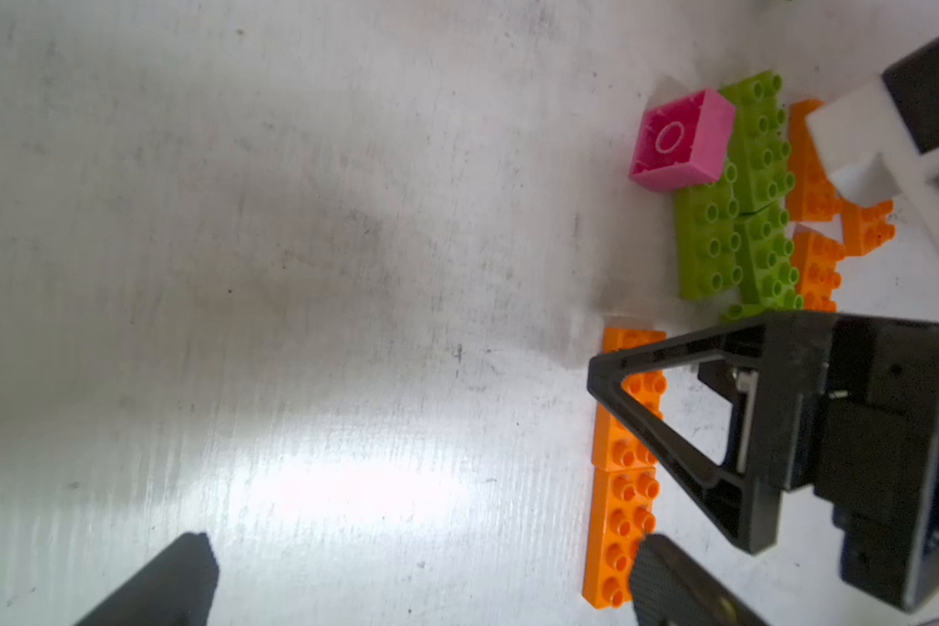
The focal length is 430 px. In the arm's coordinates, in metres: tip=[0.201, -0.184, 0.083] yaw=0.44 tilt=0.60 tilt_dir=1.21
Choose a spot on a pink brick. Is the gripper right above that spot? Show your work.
Pink brick: at (680, 142)
Where the gripper would land: (338, 446)
Gap right in the picture ≈ 0.145 m
Gap up in the picture ≈ 0.112 m
Picture right, in the arm's axes = (cos(yaw), sin(yaw)) = (cos(0.44), sin(0.44)) = (0.905, 0.426)
Picture up, in the arm's axes = (-sin(yaw), cos(yaw)) = (-0.426, 0.905)
Move = gap right * picture right + gap up * picture up = 0.145 * (0.905, 0.426) + 0.112 * (-0.426, 0.905) = (0.084, 0.163) m
New position = tip + move = (0.201, -0.184) + (0.084, 0.163) = (0.285, -0.021) m
Length of the move = sqrt(0.084^2 + 0.163^2) = 0.183 m
Lined up (within 0.02 m)? 0.183 >= 0.02, so no
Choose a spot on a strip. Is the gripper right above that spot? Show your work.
Strip: at (621, 482)
Where the gripper would land: (338, 446)
Gap right in the picture ≈ 0.131 m
Gap up in the picture ≈ -0.032 m
Picture right, in the arm's axes = (cos(yaw), sin(yaw)) = (cos(0.44), sin(0.44)) = (0.905, 0.426)
Picture up, in the arm's axes = (-sin(yaw), cos(yaw)) = (-0.426, 0.905)
Move = gap right * picture right + gap up * picture up = 0.131 * (0.905, 0.426) + (-0.032) * (-0.426, 0.905) = (0.132, 0.027) m
New position = tip + move = (0.201, -0.184) + (0.132, 0.027) = (0.333, -0.157) m
Length of the move = sqrt(0.132^2 + 0.027^2) = 0.135 m
Lined up (within 0.02 m)? 0.135 >= 0.02, so no
